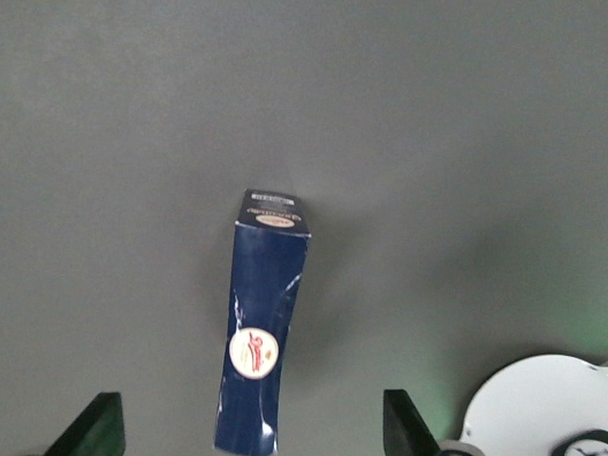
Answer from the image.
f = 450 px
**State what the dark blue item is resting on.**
A plain grey surface

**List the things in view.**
Dark blue box, two dark gripper fingers, white rounded object with a black part, grey surface

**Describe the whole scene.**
A narrow dark blue box with a round white and red emblem lies on a plain grey surface. Two dark gripper fingers show at the bottom edge, and a white rounded object with a black part is partly visible in the bottom right corner.

**is the point at 463,319 more distant from the lens than the cookie box located at 260,354
Yes or no?**
yes

